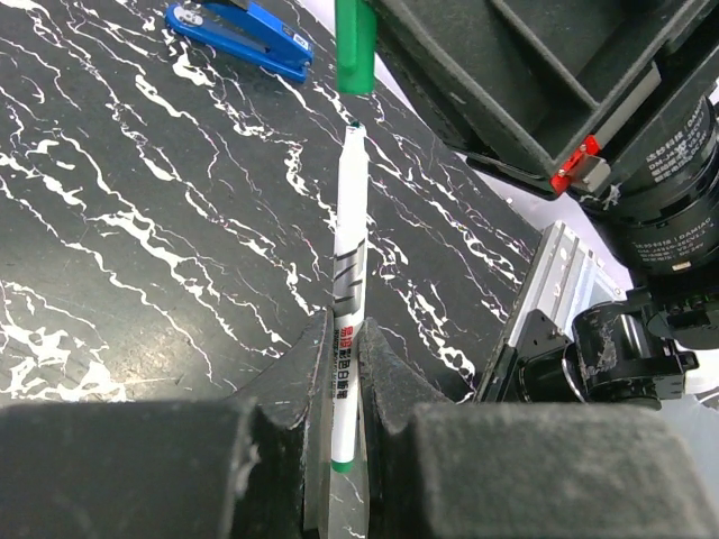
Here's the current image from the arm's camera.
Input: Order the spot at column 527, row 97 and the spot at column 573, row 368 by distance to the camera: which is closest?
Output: The spot at column 527, row 97
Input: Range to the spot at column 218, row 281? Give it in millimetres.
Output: 338 millimetres
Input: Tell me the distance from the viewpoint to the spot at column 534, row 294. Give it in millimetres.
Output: 526 millimetres
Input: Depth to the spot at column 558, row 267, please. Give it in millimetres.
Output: 582 millimetres
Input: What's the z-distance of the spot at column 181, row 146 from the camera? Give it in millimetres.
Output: 379 millimetres
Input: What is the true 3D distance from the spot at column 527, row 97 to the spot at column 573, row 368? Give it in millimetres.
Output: 326 millimetres
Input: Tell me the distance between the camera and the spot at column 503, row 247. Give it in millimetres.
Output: 546 millimetres
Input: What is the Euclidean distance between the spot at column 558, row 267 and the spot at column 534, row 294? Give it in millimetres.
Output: 86 millimetres
